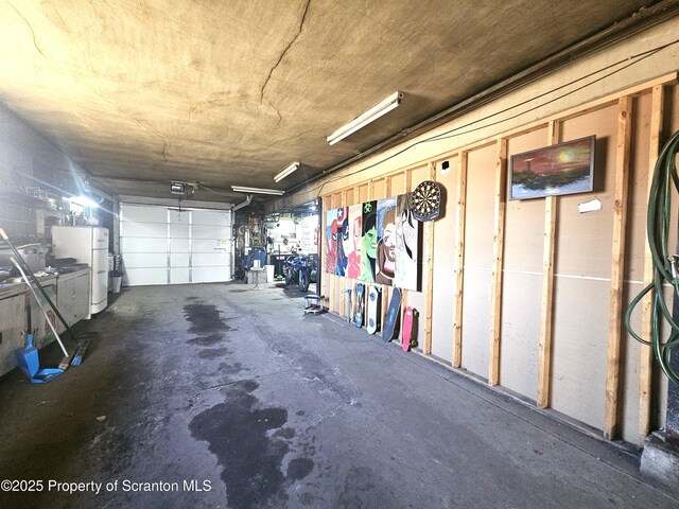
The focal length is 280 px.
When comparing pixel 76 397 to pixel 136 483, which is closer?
pixel 136 483

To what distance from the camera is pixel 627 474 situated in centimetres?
178

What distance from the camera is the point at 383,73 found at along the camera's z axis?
2.55 meters

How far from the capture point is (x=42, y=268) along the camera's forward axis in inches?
159

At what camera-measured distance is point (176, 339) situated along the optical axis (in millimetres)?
4168

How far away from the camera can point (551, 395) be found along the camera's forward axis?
2457 millimetres

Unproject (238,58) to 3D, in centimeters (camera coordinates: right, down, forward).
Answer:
(-85, -164, 236)

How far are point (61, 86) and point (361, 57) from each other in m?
3.00

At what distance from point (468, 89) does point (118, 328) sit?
19.8 feet

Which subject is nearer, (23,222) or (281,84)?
(281,84)

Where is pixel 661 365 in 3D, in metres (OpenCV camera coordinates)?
(1.99, 0.69, 1.75)

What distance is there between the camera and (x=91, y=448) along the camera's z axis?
6.36 feet

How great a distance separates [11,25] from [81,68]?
48 cm

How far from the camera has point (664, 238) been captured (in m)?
1.79

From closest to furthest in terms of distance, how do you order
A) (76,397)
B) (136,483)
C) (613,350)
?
(136,483)
(613,350)
(76,397)

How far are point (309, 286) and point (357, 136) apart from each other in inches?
235

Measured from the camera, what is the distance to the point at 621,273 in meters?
2.01

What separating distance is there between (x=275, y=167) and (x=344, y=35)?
405 centimetres

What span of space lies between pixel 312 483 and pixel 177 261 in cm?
1002

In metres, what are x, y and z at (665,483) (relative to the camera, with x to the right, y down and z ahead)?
(1.94, 1.36, 1.68)

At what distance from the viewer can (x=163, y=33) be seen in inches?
81.5

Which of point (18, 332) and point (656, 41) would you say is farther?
point (18, 332)

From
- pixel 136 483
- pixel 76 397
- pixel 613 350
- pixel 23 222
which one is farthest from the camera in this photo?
pixel 23 222
